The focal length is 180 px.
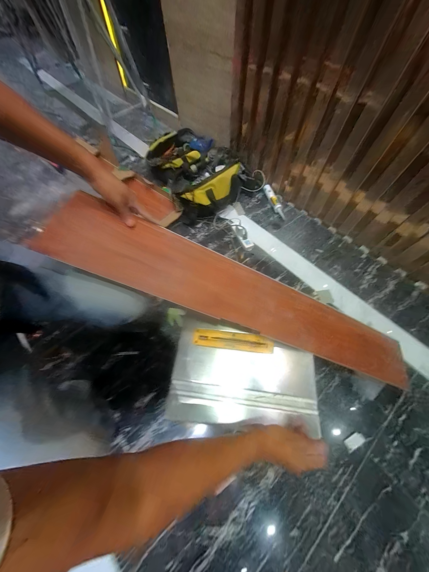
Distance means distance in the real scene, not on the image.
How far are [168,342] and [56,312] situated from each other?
47.9cm

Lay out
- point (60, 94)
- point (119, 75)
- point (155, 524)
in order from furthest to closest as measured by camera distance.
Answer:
point (60, 94)
point (119, 75)
point (155, 524)

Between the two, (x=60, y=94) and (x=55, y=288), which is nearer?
(x=55, y=288)

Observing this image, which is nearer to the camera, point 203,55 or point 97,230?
point 97,230

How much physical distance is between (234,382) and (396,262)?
3.305 ft

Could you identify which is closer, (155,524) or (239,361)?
(155,524)

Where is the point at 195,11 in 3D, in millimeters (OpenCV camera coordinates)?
(-94, -1361, 907)

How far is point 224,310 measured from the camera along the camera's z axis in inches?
18.26

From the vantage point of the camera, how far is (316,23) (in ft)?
2.19

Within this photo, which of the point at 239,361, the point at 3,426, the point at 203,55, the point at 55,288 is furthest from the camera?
the point at 203,55

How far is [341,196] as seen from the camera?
1068 millimetres

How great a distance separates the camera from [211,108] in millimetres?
1262

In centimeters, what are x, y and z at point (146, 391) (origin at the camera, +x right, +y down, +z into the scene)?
(-27.9, 43.1, 74.9)

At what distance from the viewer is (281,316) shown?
0.54 m

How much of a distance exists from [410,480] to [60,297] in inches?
45.95

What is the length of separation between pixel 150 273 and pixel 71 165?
270mm

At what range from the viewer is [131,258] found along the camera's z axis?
422 mm

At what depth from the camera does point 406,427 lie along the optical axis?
65.4 centimetres

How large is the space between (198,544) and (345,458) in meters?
0.53

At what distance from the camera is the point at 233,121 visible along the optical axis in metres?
1.26

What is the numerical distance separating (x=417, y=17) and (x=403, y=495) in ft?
4.74

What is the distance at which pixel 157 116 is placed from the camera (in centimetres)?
163.3

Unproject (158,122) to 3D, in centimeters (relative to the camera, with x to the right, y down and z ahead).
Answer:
(-50.0, -147.5, 164.8)
